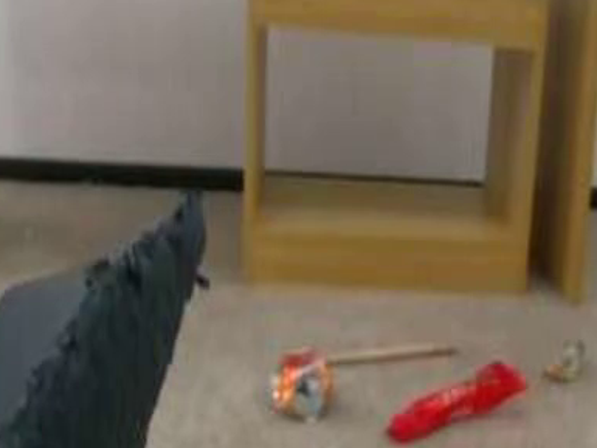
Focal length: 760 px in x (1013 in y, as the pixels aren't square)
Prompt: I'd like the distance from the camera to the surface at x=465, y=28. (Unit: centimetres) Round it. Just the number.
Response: 142

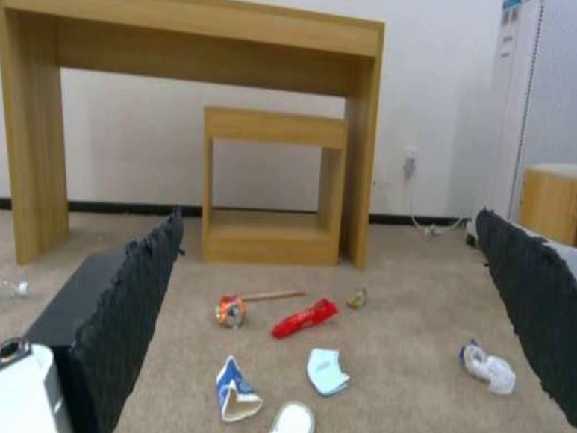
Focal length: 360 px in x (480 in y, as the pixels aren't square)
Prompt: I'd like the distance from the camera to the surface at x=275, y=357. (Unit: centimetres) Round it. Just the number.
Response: 97

